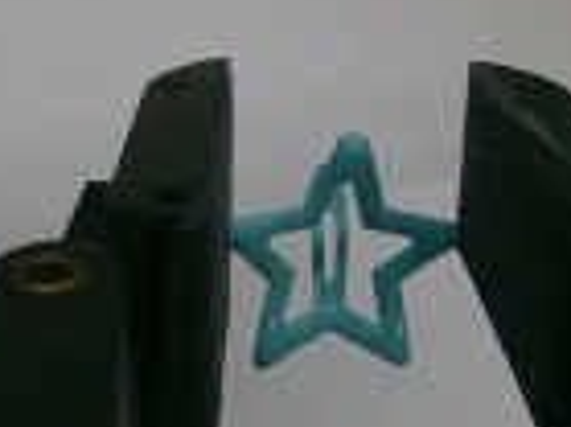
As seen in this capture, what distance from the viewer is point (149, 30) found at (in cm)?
22.4

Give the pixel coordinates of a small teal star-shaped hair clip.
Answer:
(338, 264)

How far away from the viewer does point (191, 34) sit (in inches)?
8.91

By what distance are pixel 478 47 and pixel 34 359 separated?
0.196m

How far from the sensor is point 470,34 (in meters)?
0.241

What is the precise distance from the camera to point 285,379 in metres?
0.195

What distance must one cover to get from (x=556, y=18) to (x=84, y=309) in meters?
0.210

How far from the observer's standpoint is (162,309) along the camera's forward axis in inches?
3.21

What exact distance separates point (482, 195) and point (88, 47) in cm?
14.1

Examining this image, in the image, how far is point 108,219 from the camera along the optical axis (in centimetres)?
8.1

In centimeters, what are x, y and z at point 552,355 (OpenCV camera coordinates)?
(2.6, 1.4, 8.8)

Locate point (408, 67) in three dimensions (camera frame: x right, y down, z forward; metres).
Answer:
(0.033, -0.039, 0.234)

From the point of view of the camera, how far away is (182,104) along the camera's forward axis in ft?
0.323

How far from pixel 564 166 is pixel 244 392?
0.392 ft

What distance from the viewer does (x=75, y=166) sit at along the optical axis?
0.674 feet
